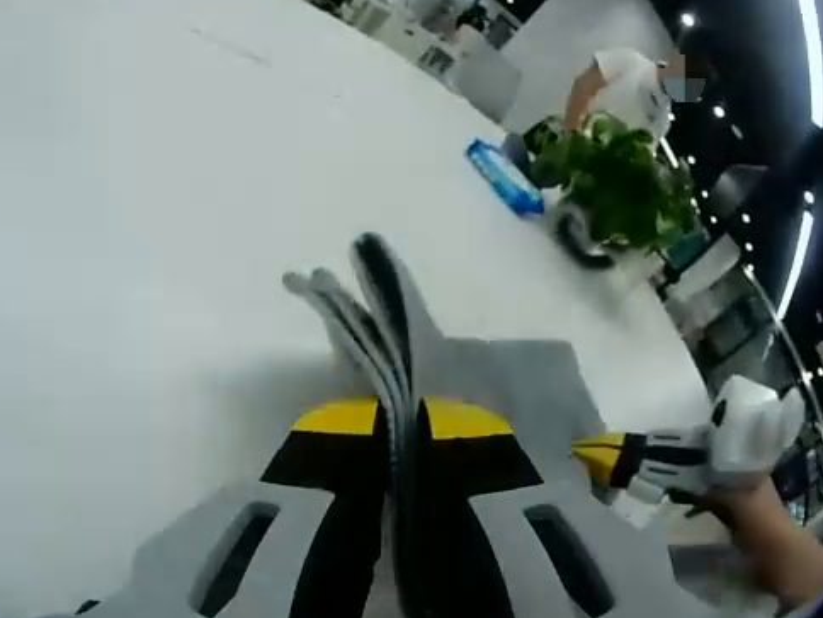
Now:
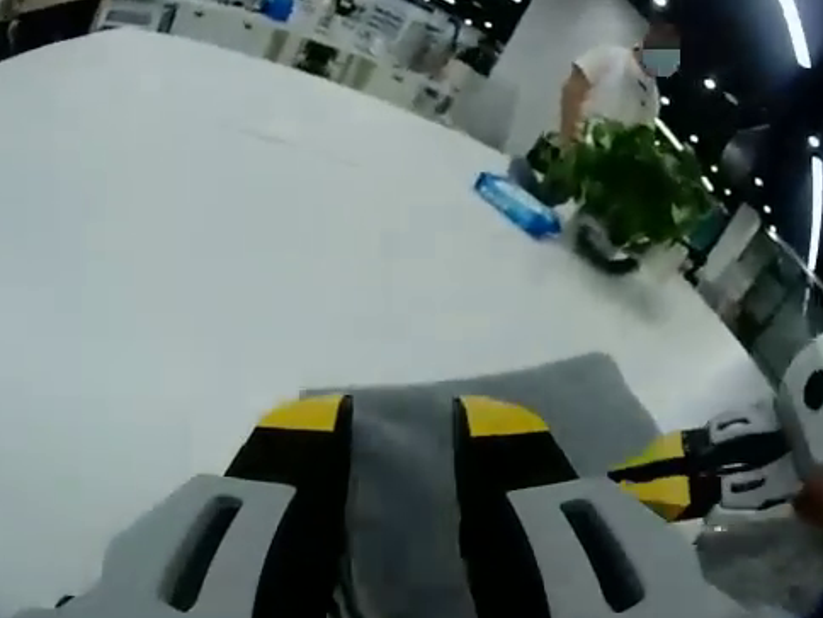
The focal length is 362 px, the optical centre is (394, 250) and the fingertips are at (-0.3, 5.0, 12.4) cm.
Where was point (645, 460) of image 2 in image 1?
[586, 442]
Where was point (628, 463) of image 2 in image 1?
[572, 442]
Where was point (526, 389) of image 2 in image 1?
[484, 358]
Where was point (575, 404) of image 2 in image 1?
[530, 383]
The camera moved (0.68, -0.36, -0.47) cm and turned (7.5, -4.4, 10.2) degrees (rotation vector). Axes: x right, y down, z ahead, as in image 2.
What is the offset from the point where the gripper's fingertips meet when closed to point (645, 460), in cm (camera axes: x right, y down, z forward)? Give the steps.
Same point in image 1: (586, 442)
Lens distortion: too large to triangulate
Depth: about 14.4 cm
Right of the camera: about 14.5 cm
Down from the camera: about 12.1 cm
Offset = (right, down, depth) - fingertips = (14.5, 12.1, 14.4) - (-0.3, 5.0, 12.4) = (14.8, 7.1, 2.0) cm
Between the fingers? no
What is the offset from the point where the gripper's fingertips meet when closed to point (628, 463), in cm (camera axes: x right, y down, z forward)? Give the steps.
Same point in image 1: (572, 442)
Lens distortion: too large to triangulate
Depth: about 14.8 cm
Right of the camera: about 13.4 cm
Down from the camera: about 12.3 cm
Offset = (right, down, depth) - fingertips = (13.4, 12.3, 14.8) - (-0.3, 5.0, 12.4) = (13.7, 7.3, 2.4) cm
Between the fingers? no
